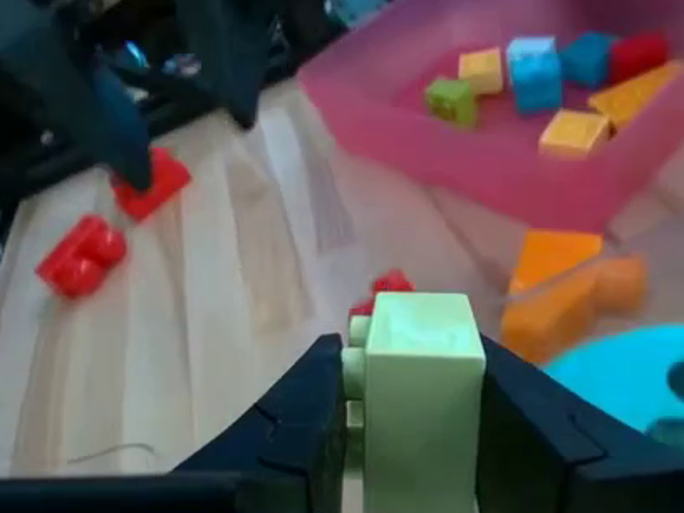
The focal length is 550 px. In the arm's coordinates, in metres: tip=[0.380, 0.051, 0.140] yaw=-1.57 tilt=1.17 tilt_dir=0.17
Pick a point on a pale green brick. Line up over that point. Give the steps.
Pale green brick: pixel (419, 399)
Where the gripper would land: (413, 365)
Gap right in the picture ≈ 0.004 m
Gap up in the picture ≈ -0.016 m
Picture right, in the arm's axes = (cos(yaw), sin(yaw)) = (cos(-1.57), sin(-1.57)) = (0.001, -1.000)
Picture up, in the arm's axes = (-sin(yaw), cos(yaw)) = (1.000, 0.001)
Move = gap right · picture right + gap up · picture up = 0.004 · (0.001, -1.000) + (-0.016) · (1.000, 0.001) = (-0.016, -0.004) m
Target = tip + move = (0.380, 0.051) + (-0.016, -0.004) = (0.364, 0.047) m
Distance to move = √((-0.016)² + (-0.004)²) = 0.016 m
Lined up before moving (within 0.02 m)? 0.016 < 0.02, so yes
